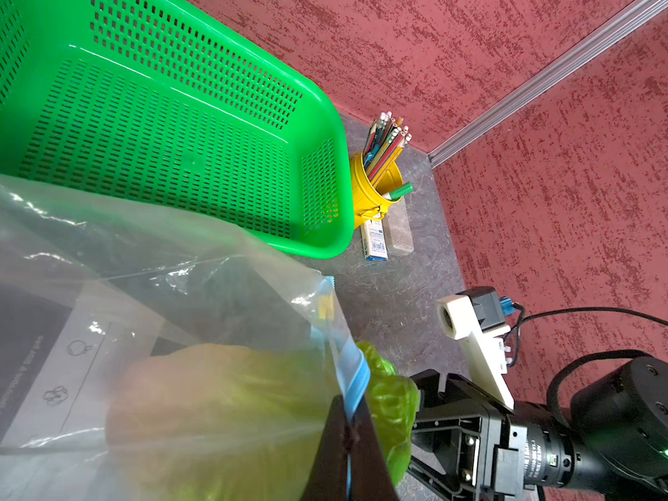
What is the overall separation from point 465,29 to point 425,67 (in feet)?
0.294

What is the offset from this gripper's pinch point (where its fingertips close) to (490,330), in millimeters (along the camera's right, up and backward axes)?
(124, -12, -130)

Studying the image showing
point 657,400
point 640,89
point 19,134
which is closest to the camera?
point 657,400

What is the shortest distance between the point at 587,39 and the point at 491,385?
0.754 metres

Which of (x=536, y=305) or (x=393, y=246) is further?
(x=536, y=305)

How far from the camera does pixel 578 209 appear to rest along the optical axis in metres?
0.589

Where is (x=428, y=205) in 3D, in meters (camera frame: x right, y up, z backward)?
(0.249, 0.110, -0.726)

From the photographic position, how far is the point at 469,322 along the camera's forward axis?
0.745 feet

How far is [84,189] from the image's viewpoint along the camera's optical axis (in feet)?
0.976

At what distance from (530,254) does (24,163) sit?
0.861 meters

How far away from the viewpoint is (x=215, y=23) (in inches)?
13.62

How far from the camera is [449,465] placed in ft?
0.656

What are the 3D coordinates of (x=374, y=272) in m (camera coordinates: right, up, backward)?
(0.077, -0.039, -0.522)

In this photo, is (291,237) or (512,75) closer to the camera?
(291,237)

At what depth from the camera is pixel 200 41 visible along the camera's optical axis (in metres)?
0.353

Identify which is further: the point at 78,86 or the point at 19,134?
the point at 78,86

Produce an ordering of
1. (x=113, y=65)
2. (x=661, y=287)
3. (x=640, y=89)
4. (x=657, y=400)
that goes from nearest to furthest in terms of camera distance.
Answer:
(x=657, y=400)
(x=113, y=65)
(x=661, y=287)
(x=640, y=89)

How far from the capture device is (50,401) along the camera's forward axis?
16.0 centimetres

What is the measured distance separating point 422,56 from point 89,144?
0.563 metres

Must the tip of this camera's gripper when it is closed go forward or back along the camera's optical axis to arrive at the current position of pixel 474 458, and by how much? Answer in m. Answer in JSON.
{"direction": "forward", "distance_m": 0.091}

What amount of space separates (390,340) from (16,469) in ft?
1.414

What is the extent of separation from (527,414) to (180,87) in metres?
0.516

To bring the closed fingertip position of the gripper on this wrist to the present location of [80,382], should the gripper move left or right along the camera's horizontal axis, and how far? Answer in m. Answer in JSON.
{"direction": "left", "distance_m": 0.148}

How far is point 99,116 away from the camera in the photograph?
326 millimetres

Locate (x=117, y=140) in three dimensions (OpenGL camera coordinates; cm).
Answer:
(-24.2, 11.5, -32.9)

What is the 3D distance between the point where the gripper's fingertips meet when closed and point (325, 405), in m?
0.050

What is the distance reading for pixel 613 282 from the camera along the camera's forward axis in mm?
538
